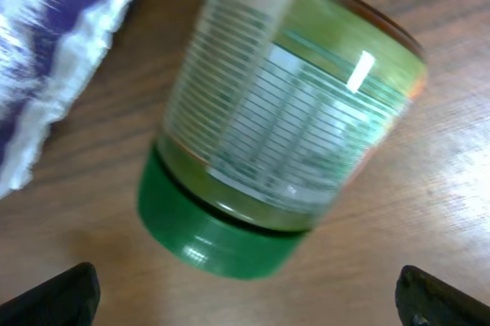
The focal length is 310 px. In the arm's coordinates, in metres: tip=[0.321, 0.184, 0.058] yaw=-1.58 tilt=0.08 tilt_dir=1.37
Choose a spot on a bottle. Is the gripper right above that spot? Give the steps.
Bottle: at (302, 76)
Going straight down, the gripper lands at: (246, 274)
Error right in the image ≈ 0.013 m
Error up in the image ≈ 0.061 m
Image right, in the arm's axes = (cos(yaw), sin(yaw)) = (cos(-1.58), sin(-1.58)) = (-0.009, -1.000)
Image up, in the arm's axes = (-sin(yaw), cos(yaw)) = (1.000, -0.009)
Move = error right · image right + error up · image up = 0.013 · (-0.009, -1.000) + 0.061 · (1.000, -0.009) = (0.061, -0.014) m
New position = tip + move = (0.321, 0.184) + (0.061, -0.014) = (0.382, 0.170) m
Length of the move = √(0.061² + (-0.014)²) = 0.063 m
Lined up (within 0.02 m)? 0.063 ≥ 0.02, so no
